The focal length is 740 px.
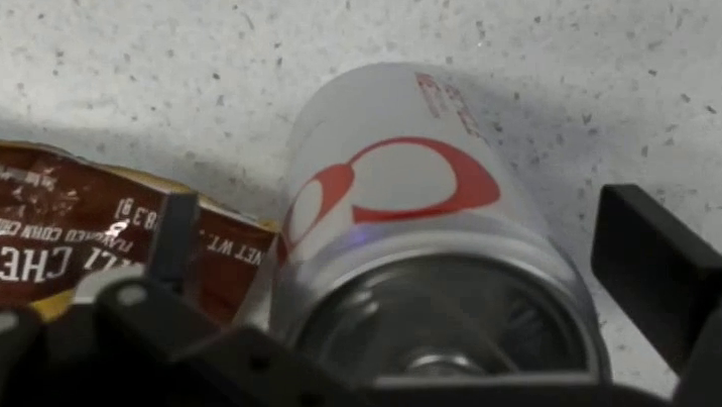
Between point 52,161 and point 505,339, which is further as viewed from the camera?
point 52,161

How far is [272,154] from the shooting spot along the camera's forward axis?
0.714 feet

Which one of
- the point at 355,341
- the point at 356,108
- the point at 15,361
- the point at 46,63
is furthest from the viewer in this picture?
the point at 46,63

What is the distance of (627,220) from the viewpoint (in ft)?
0.508

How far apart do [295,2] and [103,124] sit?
2.67 inches

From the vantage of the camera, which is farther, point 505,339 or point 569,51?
point 569,51

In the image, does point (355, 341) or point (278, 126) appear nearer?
point (355, 341)

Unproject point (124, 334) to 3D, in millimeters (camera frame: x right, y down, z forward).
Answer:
(-34, 19, 104)

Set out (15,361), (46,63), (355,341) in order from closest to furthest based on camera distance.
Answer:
(15,361) → (355,341) → (46,63)

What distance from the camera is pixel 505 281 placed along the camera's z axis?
127mm

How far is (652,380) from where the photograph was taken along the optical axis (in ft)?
0.863

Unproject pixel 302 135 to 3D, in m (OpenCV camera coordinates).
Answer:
(-0.015, -0.017, 0.185)

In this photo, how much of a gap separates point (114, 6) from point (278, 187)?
0.235ft

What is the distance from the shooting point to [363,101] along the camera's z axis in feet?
0.575

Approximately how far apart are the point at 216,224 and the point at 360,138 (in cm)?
6.4

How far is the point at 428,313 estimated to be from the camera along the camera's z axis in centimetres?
12.5

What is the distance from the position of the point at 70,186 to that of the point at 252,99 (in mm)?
57

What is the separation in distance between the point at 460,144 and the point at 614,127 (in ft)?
0.287

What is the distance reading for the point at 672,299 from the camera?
0.140 m

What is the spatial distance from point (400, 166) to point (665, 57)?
10.9cm

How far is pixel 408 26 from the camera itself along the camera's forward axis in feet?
0.666

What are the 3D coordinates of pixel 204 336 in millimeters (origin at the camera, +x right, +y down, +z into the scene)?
(-21, 18, 99)

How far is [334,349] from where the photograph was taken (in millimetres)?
127
